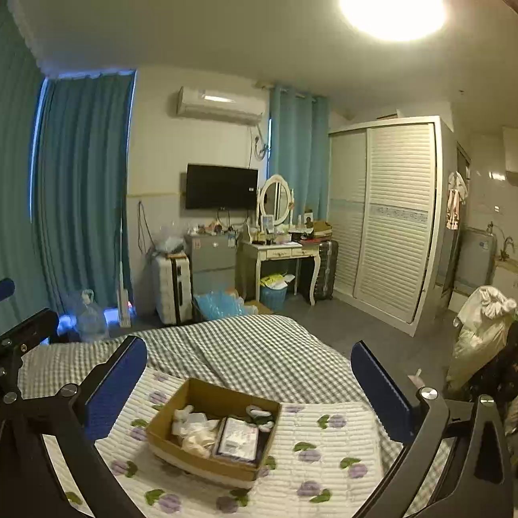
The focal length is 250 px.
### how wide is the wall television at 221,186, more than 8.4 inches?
Yes

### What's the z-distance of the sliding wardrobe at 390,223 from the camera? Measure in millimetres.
The depth is 2119 millimetres.

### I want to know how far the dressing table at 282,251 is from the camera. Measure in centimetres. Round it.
Around 233 centimetres.

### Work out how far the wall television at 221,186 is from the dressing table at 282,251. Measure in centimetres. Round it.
It comes to 86 centimetres.

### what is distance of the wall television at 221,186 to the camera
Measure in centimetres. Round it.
Approximately 228 centimetres.

